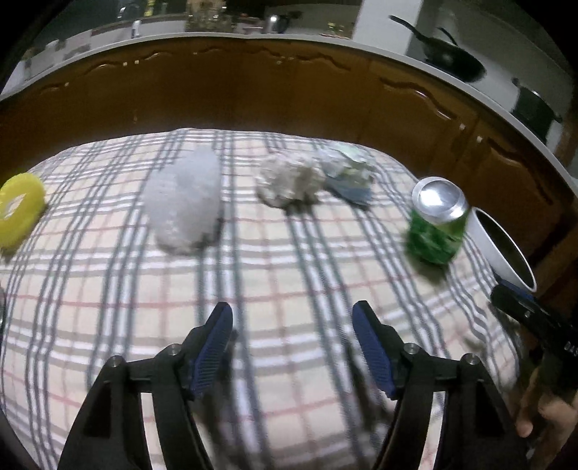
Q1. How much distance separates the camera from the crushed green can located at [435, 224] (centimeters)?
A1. 17.1

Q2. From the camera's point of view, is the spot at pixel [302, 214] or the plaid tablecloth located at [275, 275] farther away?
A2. spot at pixel [302, 214]

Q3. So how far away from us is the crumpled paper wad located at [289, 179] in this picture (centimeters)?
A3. 21.3

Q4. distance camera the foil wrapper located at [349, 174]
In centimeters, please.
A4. 24.1

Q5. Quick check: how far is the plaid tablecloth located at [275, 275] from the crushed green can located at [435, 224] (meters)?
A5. 0.146

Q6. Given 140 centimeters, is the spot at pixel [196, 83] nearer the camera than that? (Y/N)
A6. Y

